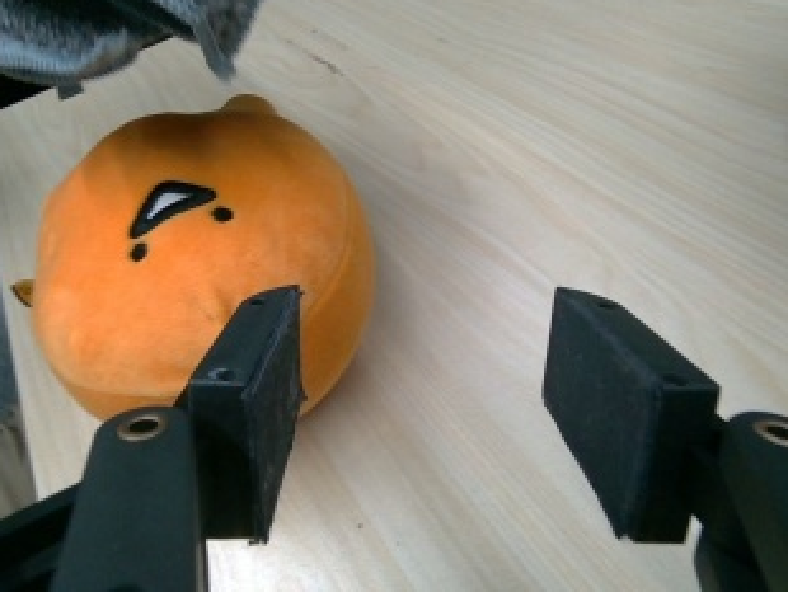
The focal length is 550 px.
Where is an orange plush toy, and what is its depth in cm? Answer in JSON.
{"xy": [204, 214], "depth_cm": 16.3}
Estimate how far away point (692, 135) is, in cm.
29.6
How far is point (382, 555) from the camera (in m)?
0.18
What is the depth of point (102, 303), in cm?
16.0
